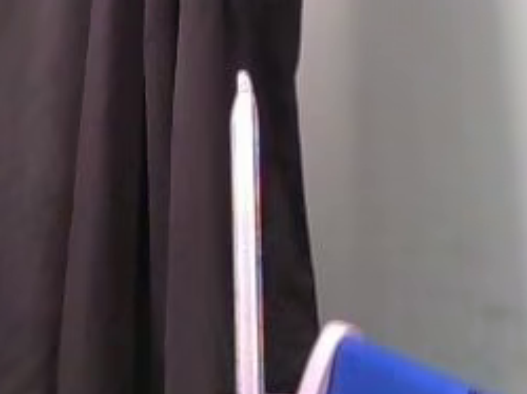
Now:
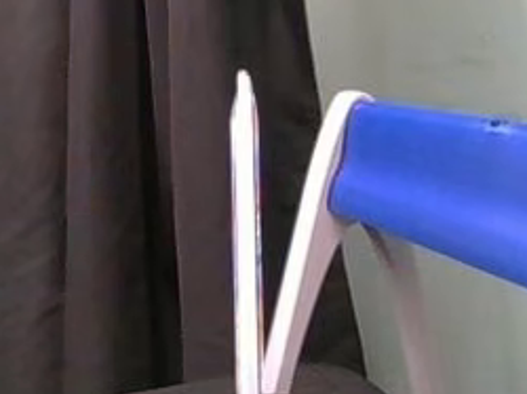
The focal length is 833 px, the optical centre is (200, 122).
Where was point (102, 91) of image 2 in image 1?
[101, 260]
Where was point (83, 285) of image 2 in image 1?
out of view
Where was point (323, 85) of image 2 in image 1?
[319, 252]
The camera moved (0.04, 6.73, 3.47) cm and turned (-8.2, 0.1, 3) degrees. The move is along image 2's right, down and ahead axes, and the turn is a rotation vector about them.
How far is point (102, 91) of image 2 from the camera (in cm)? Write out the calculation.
Same point in image 1: (101, 260)
Lens distortion: small
With the camera's turn undone = (101, 260) rotated by (8.2, -0.1, -3) degrees = (105, 145)
Disparity in y = 145 − 91 = 54 px
Pixels from centre = 145 − 122 = 23 px
Depth = (focal length × move down − pixels from centre × move ahead) / disparity = (833 × 6.73 − 23 × 3.47) / 54 = (5606.09 − 79.81) / 54 = 5526.28 / 54 = 102.3 cm
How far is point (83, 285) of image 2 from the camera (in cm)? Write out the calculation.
Same point in image 1: out of view, so can't triangulate
Depth by eye ≈ 103.2 cm
